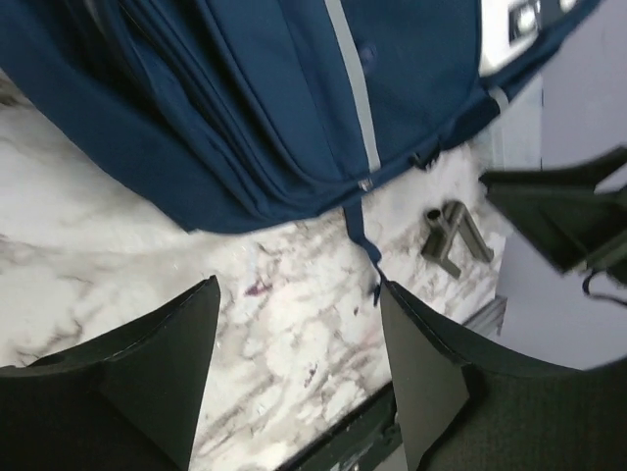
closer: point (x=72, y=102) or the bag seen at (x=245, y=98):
Point (x=72, y=102).
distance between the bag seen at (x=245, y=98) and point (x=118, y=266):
125 mm.
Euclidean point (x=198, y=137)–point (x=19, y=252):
107 mm.
